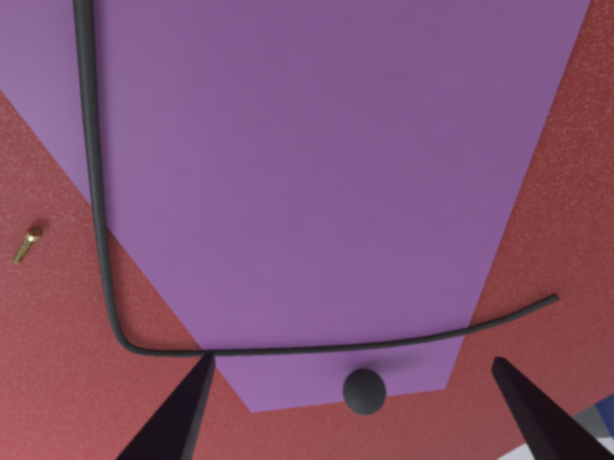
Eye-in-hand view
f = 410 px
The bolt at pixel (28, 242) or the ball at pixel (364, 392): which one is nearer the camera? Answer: The bolt.
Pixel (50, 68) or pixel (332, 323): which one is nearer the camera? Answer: Pixel (50, 68).
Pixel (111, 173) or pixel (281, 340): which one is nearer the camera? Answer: Pixel (111, 173).
